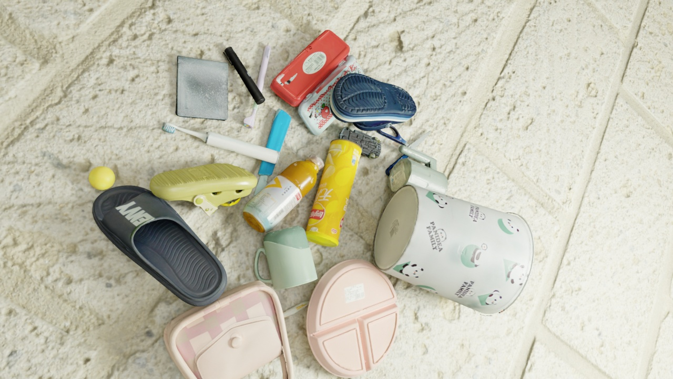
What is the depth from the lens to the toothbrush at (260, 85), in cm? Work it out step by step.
Edge pixels: (268, 45), (247, 127)
Actual size across the view: about 17.1 cm
Size in pixels = sqrt((268 - 247)^2 + (127 - 45)^2) = 85 px
Focal length: about 480 px
Depth = focal length * actual size / size in pixels = 480 * 17.1 / 85 = 96.6 cm
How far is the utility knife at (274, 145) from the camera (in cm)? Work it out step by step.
Edge pixels: (284, 111), (256, 194)
Actual size across the view: about 17.6 cm
Size in pixels = sqrt((284 - 256)^2 + (194 - 111)^2) = 88 px
Depth = focal length * actual size / size in pixels = 480 * 17.6 / 88 = 96.0 cm
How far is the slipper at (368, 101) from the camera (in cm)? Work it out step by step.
Edge pixels: (333, 88), (413, 116)
Actual size across the view: about 18.4 cm
Size in pixels = sqrt((413 - 333)^2 + (116 - 88)^2) = 85 px
Depth = focal length * actual size / size in pixels = 480 * 18.4 / 85 = 103.9 cm
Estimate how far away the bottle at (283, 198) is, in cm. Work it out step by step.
Edge pixels: (249, 225), (321, 158)
Actual size across the view: about 19.0 cm
Size in pixels = sqrt((321 - 249)^2 + (225 - 158)^2) = 98 px
Depth = focal length * actual size / size in pixels = 480 * 19.0 / 98 = 93.1 cm
